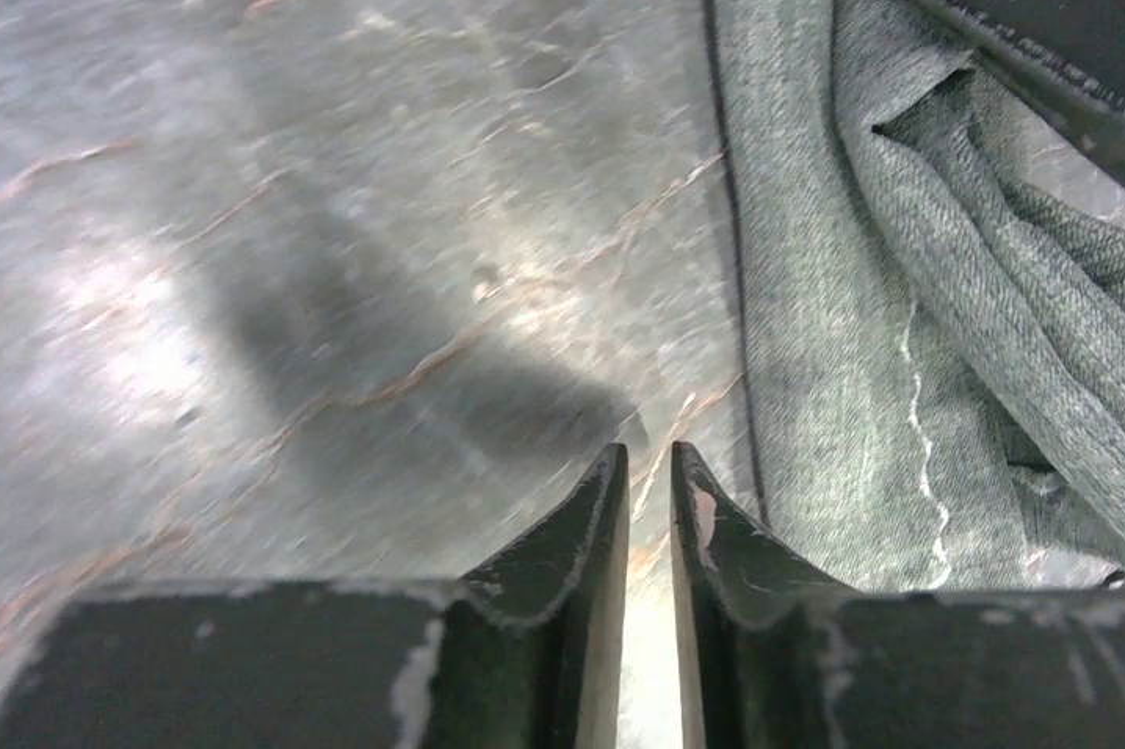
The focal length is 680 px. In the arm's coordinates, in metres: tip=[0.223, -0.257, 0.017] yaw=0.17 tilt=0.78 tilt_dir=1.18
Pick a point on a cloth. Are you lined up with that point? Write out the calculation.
Cloth: pixel (1025, 395)
Where the gripper would land if lowered vertically: (628, 446)
Gap right in the image ≈ 0.063 m
Gap up in the image ≈ 0.017 m
Image right, in the arm's axes = (cos(yaw), sin(yaw)) = (cos(0.17), sin(0.17)) = (0.986, 0.169)
Image up, in the arm's axes = (-sin(yaw), cos(yaw)) = (-0.169, 0.986)
Move = gap right * image right + gap up * image up = 0.063 * (0.986, 0.169) + 0.017 * (-0.169, 0.986) = (0.059, 0.027) m
New position = tip + move = (0.223, -0.257) + (0.059, 0.027) = (0.282, -0.230) m
Length of the move = sqrt(0.059^2 + 0.027^2) = 0.065 m
Lined up (within 0.02 m)? 0.065 >= 0.02, so no
